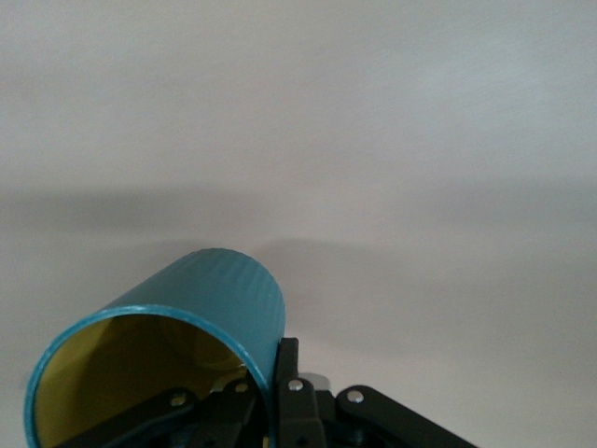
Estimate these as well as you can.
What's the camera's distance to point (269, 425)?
11.6 cm.
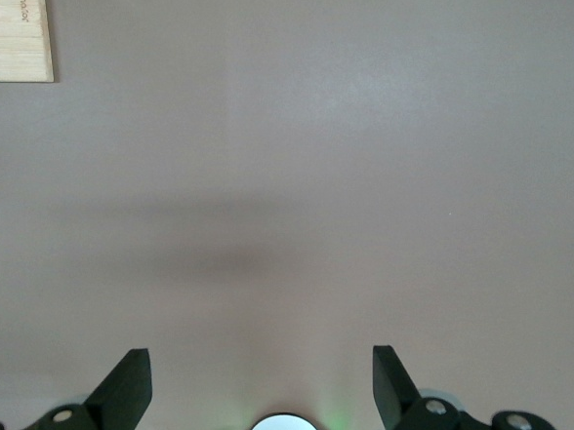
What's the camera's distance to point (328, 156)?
61.5 cm.
